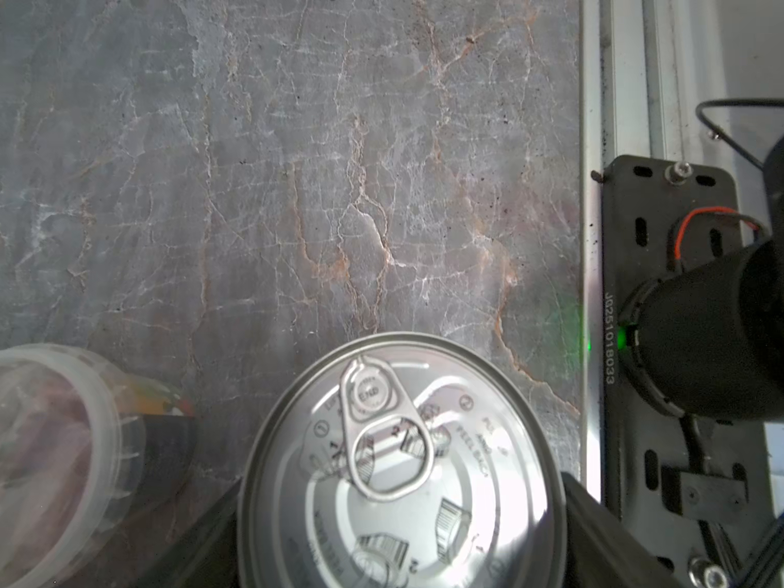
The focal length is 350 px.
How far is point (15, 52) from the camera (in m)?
0.213
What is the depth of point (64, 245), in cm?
18.4
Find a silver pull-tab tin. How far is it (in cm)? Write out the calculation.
Position in the image: (397, 482)
Opposite edges: (246, 475), (558, 475)
Size in pixels = 558 - 246 = 312 px
True size ≈ 7.1 cm
Distance = focal length · true size / size in pixels = 350 · 7.1 / 312 = 8.0 cm
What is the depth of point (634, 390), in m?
0.162
